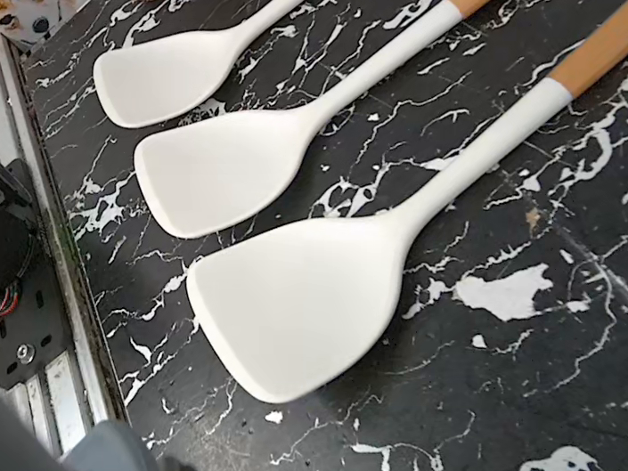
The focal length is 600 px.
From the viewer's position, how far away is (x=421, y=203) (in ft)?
1.172

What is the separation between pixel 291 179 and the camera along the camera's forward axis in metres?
0.404

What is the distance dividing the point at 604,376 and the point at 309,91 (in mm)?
223

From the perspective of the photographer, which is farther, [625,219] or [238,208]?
[238,208]

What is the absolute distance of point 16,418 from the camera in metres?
0.053

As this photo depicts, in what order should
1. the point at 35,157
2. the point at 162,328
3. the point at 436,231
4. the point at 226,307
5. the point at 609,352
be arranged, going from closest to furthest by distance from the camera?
the point at 609,352
the point at 226,307
the point at 436,231
the point at 162,328
the point at 35,157

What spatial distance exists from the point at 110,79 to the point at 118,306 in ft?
0.536

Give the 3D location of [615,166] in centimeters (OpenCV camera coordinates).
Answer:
(13.7, -3.4, 34.2)

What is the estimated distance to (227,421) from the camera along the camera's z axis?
14.17 inches

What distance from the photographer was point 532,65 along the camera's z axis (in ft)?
1.235

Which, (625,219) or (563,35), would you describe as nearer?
(625,219)

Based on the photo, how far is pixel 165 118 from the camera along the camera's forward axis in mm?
429

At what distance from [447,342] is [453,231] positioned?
0.056 meters

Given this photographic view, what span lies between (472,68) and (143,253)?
0.240 m

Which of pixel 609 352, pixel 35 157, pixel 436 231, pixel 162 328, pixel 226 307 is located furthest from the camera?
pixel 35 157

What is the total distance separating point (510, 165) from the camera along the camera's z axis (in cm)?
36.1

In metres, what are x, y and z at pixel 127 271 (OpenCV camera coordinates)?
(-0.135, 0.026, 0.423)

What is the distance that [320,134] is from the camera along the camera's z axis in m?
0.411

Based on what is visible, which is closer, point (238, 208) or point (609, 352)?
point (609, 352)

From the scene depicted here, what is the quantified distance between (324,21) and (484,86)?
0.125 meters

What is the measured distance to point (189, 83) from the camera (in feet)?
1.465

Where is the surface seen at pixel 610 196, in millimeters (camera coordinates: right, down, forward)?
(133, -21, 338)

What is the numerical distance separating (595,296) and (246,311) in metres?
0.159
